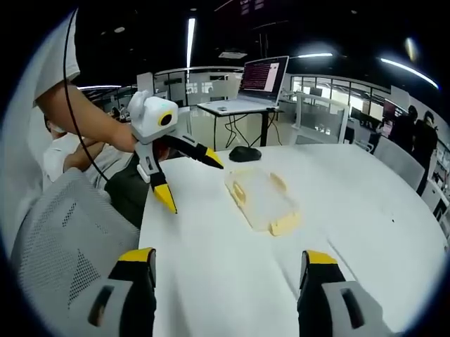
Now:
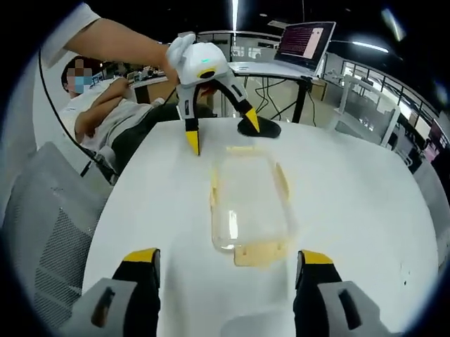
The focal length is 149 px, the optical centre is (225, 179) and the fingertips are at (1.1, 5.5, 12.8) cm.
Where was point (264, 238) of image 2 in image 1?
[284, 214]
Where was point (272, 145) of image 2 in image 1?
[260, 164]
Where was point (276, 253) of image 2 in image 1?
[294, 220]
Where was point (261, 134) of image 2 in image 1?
[249, 158]
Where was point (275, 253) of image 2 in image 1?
[293, 220]
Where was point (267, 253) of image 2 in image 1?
[290, 221]
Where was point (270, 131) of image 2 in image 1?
[252, 156]
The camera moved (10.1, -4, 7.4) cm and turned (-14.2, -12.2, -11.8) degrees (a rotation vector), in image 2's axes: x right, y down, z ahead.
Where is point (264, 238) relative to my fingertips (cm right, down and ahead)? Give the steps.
Match in image 1: (284, 214)
Lens distortion: small
Corrected for the turn = (284, 214) rotated by (14.2, 12.2, 11.8) degrees = (316, 194)
Shift in x = 316 - 264 = 52 px
Pixels from centre = 316 - 225 = 91 px
Depth = (focal length · move right - pixels from centre · move ahead) / shift = (149 · 10.1 - 91 · 7.4) / 52 = (1504.9 - 673.4) / 52 = 831.5 / 52 = 16.0 cm
Right of the camera ≈ 4.5 cm
Down from the camera ≈ 7.0 cm
Offset = (right, down, depth) - fingertips = (4.5, 7.0, 16.0) - (1.1, 5.5, 12.8) = (3.4, 1.5, 3.2) cm
Between the fingers? no
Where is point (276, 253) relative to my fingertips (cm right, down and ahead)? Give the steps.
Match in image 1: (294, 220)
Lens distortion: noticeable, but triangulation still works here
Corrected for the turn = (294, 220) rotated by (14.2, 12.2, 11.8) degrees = (325, 202)
Shift in y = 202 - 253 = -51 px
Pixels from centre = 202 - 179 = 23 px
Depth = (focal length · move down - pixels from centre · move ahead) / shift = (149 · (-4) - 23 · 7.4) / (-51) = (-596 - 170.2) / (-51) = -766.2 / (-51) = 15.0 cm
Right of the camera ≈ 5.9 cm
Down from the camera ≈ 8.7 cm
Offset = (right, down, depth) - fingertips = (5.9, 8.7, 15.0) - (1.1, 5.5, 12.8) = (4.8, 3.2, 2.2) cm
Between the fingers? no
